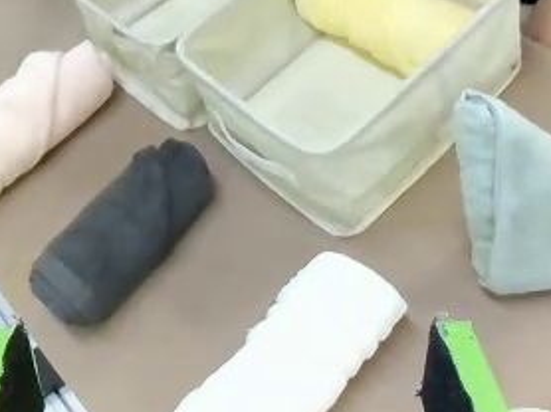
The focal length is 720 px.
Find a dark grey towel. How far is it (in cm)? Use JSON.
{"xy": [133, 220], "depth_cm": 65.9}
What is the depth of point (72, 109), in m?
0.800
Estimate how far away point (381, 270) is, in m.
0.635
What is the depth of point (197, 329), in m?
0.647
